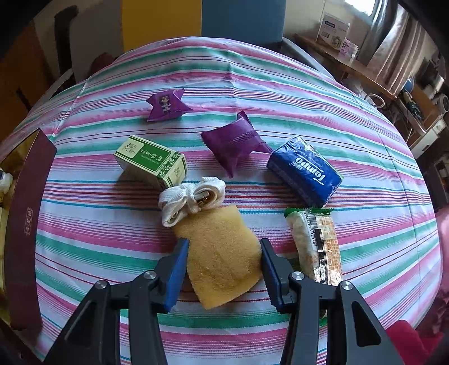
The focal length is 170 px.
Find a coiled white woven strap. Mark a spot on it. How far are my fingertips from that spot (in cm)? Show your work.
Where the fingertips would meet: pixel (224, 243), depth ≈ 12.9 cm
Coiled white woven strap: pixel (190, 199), depth ≈ 11.8 cm
Forward = object depth - fingertip depth = 11.8 - 12.9 = -1.1 cm
Right of the fingertips ≈ -2.4 cm
Down from the fingertips ≈ -3.4 cm
Distance = sqrt(forward^2 + right^2 + down^2) = sqrt((-1.1)^2 + (-2.4)^2 + (-3.4)^2) = 4.3 cm
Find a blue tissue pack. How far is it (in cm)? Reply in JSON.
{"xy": [304, 170], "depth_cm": 15.0}
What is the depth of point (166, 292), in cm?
6.5
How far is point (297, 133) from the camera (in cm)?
21.0
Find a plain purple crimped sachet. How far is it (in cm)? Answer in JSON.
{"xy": [234, 142], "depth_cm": 15.6}
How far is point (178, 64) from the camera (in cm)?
23.8
